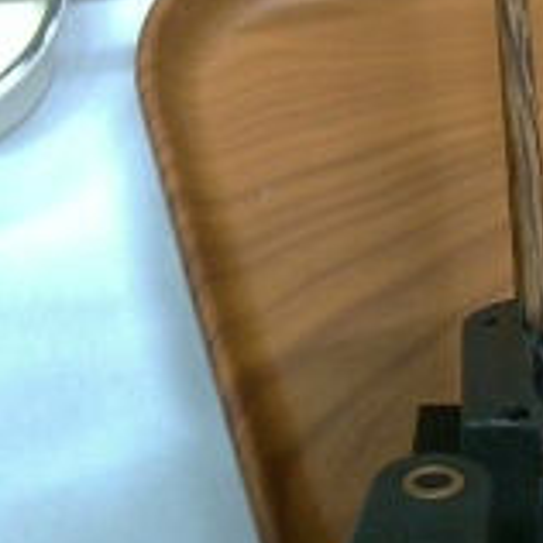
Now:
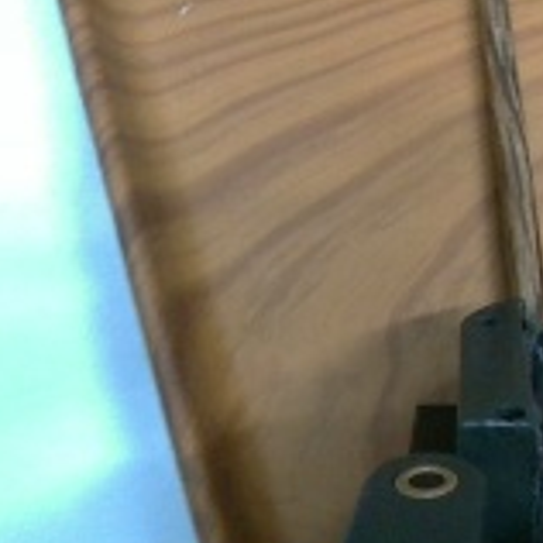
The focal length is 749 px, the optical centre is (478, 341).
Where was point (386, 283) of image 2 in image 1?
hidden
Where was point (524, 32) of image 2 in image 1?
out of view
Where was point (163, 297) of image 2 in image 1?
[261, 466]
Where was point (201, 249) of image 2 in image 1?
[287, 413]
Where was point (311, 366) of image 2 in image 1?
hidden
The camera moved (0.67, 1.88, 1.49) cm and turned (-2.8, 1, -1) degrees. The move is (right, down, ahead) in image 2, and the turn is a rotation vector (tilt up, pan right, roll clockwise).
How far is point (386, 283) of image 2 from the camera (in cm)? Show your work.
Same point in image 1: hidden, so can't triangulate
Estimated depth ≈ 11.4 cm
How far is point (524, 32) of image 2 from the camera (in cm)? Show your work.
Same point in image 1: out of view, so can't triangulate
Estimated depth ≈ 13.1 cm
